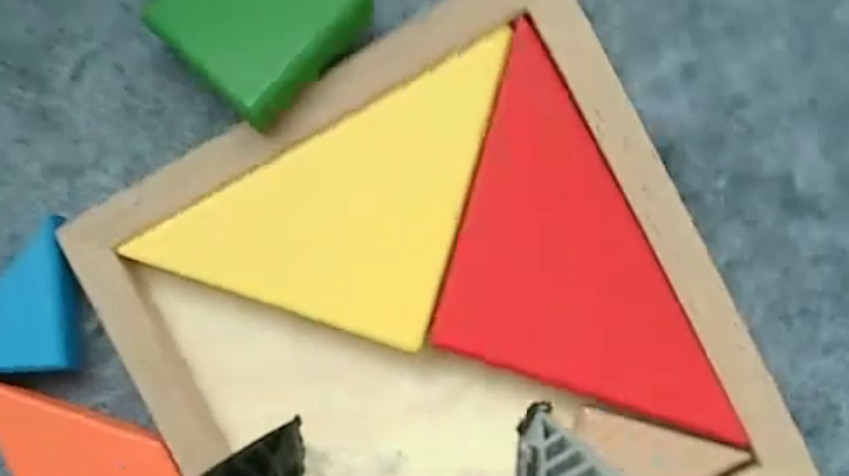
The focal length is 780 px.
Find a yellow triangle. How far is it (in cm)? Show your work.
Location: (337, 231)
Opposite edges: (312, 137), (426, 334)
Size in pixels = √((426 - 312)² + (334 - 137)²) = 228 px
True size ≈ 4.8 cm
Distance = focal length × true size / size in pixels = 780 × 4.8 / 228 = 16.4 cm
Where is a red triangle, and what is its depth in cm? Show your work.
Location: (560, 296)
Opposite edges: (432, 334), (640, 228)
Size in pixels = √((640 - 432)² + (334 - 228)²) = 233 px
True size ≈ 4.7 cm
Distance = focal length × true size / size in pixels = 780 × 4.7 / 233 = 15.7 cm
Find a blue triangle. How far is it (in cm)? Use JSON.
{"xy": [21, 329], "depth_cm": 17.5}
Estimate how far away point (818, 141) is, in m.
0.163
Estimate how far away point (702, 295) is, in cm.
15.8
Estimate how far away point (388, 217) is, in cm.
16.4
